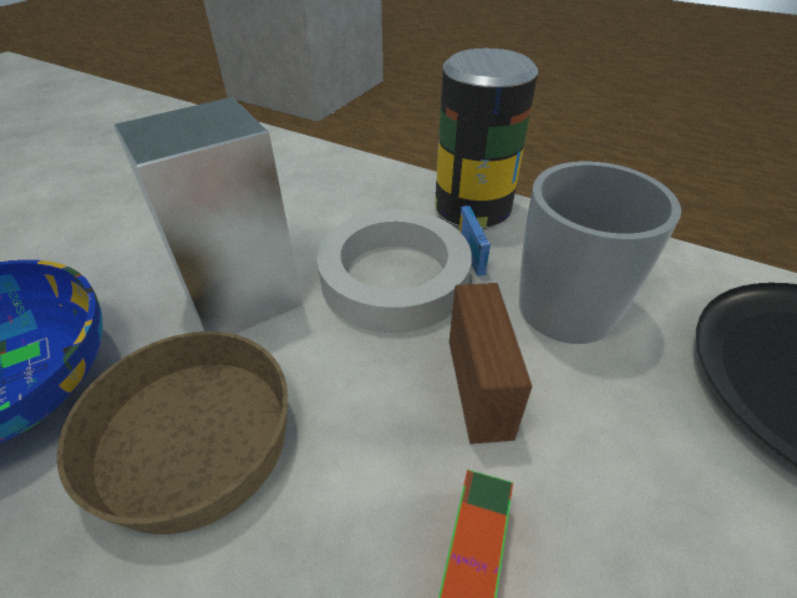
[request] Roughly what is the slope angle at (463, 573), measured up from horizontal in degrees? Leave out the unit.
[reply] 0
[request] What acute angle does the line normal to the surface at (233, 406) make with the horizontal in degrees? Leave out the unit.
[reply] 90
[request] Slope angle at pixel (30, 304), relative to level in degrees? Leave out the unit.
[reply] 49
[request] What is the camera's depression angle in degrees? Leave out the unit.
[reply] 44
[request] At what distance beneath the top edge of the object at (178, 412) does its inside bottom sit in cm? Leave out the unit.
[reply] 2.2
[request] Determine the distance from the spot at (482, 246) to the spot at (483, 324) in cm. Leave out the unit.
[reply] 10.0
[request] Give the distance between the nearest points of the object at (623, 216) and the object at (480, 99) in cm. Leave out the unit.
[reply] 5.8
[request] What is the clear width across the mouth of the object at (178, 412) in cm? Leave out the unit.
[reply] 10.5
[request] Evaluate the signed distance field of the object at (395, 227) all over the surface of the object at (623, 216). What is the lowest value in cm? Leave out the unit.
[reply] 3.3
